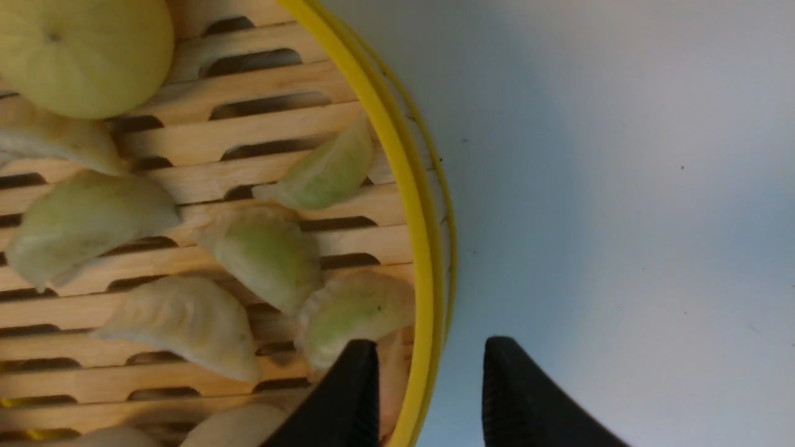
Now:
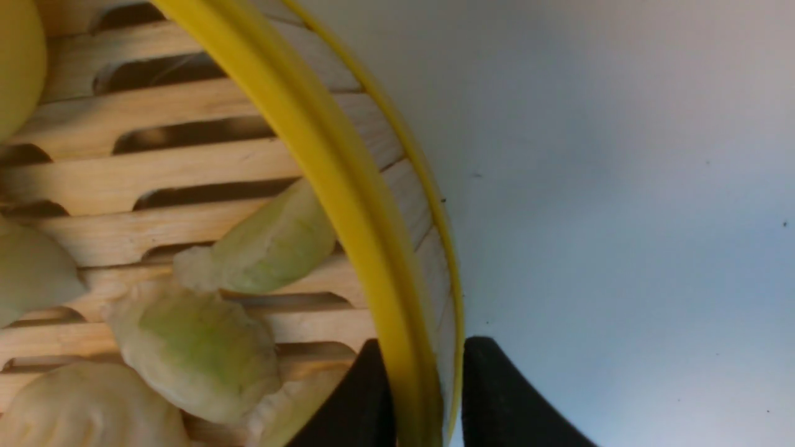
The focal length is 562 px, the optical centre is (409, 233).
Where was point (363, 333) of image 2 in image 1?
[385, 246]
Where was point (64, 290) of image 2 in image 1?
[165, 220]
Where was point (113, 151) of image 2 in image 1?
[209, 118]
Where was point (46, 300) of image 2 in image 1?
[155, 223]
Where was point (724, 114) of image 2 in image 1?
[633, 90]
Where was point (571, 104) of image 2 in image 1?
[528, 86]
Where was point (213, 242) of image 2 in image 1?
[277, 181]
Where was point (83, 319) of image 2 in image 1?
[175, 244]
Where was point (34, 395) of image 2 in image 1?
[143, 290]
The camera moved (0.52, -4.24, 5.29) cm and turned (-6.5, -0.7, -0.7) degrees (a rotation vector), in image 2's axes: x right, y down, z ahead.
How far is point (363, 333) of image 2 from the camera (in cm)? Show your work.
In image 1: (385, 246)
Lens distortion: small
Without the rotation = (385, 246) rotated by (6.5, 0.7, 0.7) degrees = (392, 182)
Parallax in y = 182 - 333 = -151 px
Pixels from centre = 182 - 233 = -51 px
Depth = (focal length * move down - pixels from centre * move ahead) / parallax = (562 * (-4.24) - (-51) * 5.29) / (-151) = (-2382.88 - (-269.79)) / (-151) = -2113.09 / (-151) = 14.0 cm
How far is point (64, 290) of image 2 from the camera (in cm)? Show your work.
In image 1: (165, 220)
Lens distortion: small
Without the rotation = (165, 220) rotated by (6.5, 0.7, 0.7) degrees = (171, 153)
Parallax in y = 153 - 290 = -137 px
Pixels from centre = 153 - 233 = -80 px
Depth = (focal length * move down - pixels from centre * move ahead) / parallax = (562 * (-4.24) - (-80) * 5.29) / (-137) = (-2382.88 - (-423.2)) / (-137) = -1959.68 / (-137) = 14.3 cm
